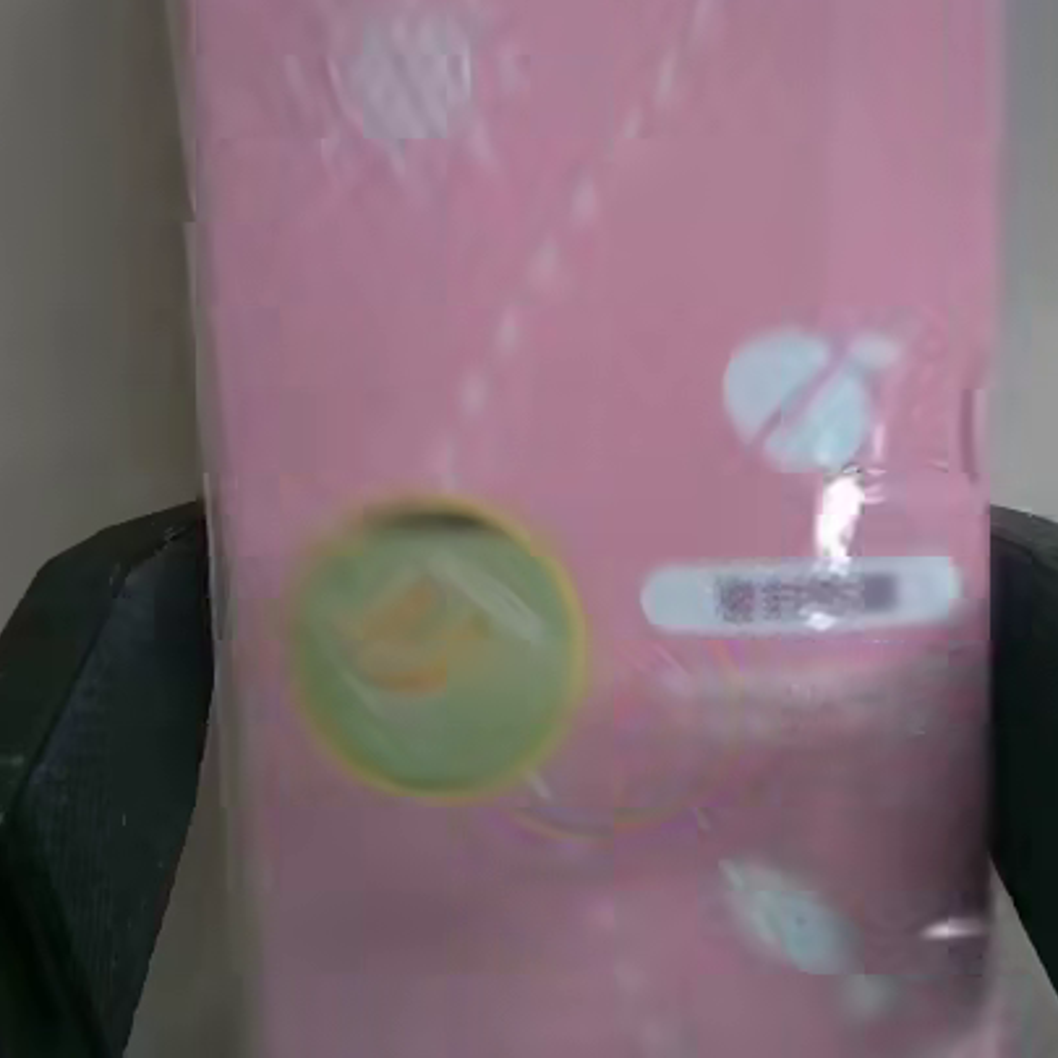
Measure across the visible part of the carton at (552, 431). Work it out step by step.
True size ≈ 5.6 cm
Edge pixels: (202, 431), (978, 431)
Size in the image = 978 − 202 = 776 px
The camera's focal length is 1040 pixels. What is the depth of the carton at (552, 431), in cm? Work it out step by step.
Depth = focal length × true size / size in the image = 1040 × 5.6 / 776 = 7.5 cm
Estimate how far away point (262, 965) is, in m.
0.079
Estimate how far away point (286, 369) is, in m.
0.074
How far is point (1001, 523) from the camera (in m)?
0.080
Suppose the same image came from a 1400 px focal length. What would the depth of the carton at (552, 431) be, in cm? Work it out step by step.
Depth = focal length × true size / size in the image = 1400 × 5.6 / 776 = 10.1 cm
